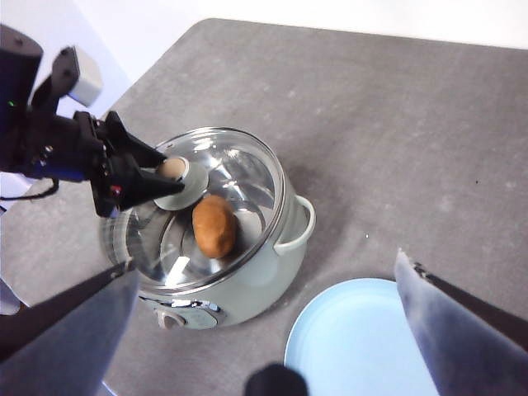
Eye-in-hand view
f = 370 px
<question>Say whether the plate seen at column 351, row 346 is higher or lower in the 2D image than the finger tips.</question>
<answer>In the 2D image, the plate seen at column 351, row 346 appears lower than the finger tips.</answer>
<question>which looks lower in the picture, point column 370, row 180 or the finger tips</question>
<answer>In the picture, the finger tips appear lower than point column 370, row 180.</answer>
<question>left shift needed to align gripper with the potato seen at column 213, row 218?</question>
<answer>Yes.</answer>
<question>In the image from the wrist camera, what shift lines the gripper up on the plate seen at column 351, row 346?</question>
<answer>Needs 9.6 cm to the right and 25.4 cm down to point at the plate.</answer>
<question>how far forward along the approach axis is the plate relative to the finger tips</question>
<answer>About 23.4 cm along the axis.</answer>
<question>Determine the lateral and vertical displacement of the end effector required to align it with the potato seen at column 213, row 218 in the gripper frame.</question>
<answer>The in-plane displacement from the gripper axis to the potato seen at column 213, row 218 amounts to 7.3 cm to the left and 12.8 cm down.</answer>
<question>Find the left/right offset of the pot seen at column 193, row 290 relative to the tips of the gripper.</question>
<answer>Should be 8.2 cm to the left.</answer>
